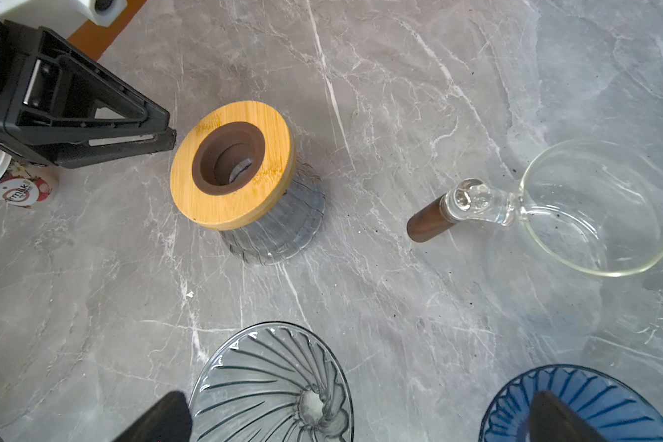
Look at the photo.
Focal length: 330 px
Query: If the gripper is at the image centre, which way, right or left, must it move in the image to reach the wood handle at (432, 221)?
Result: right
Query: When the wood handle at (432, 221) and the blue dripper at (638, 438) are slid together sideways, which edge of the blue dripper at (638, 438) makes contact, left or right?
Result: left
